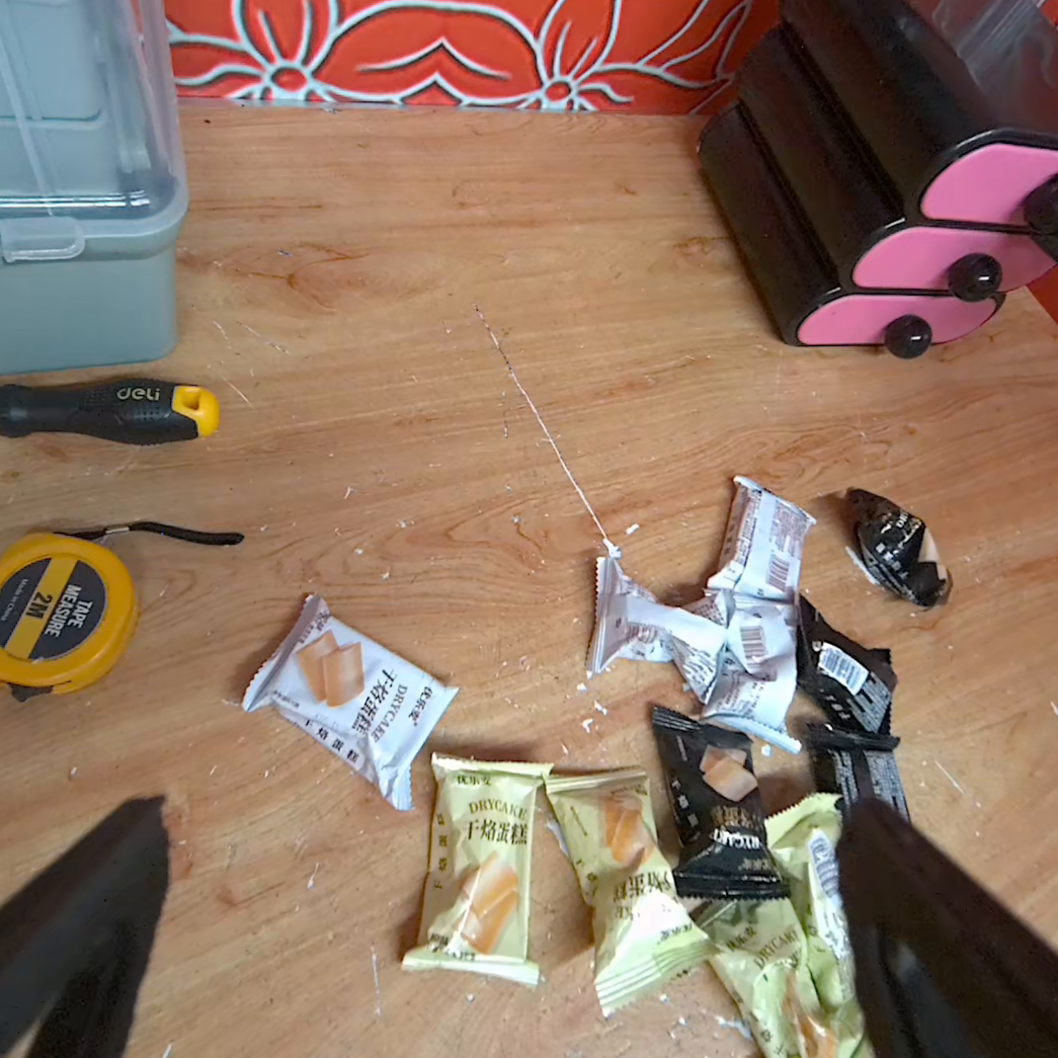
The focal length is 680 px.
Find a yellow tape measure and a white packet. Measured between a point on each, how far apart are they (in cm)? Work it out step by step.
Yellow tape measure: pixel (42, 637), depth ≈ 27.6 cm
White packet: pixel (325, 662), depth ≈ 30.4 cm
Difference across the image ≈ 11.0 cm
Depth difference = 30.4 - 27.6 = 2.8 cm
Distance = √(difference across the image² + depth difference²) = √(11.0² + 2.8²) = 11.4 cm
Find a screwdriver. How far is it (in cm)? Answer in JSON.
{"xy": [130, 409], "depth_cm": 32.7}
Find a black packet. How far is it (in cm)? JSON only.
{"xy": [703, 755], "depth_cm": 33.0}
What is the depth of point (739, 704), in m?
0.345
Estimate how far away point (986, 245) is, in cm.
45.3
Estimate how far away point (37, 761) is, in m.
0.271
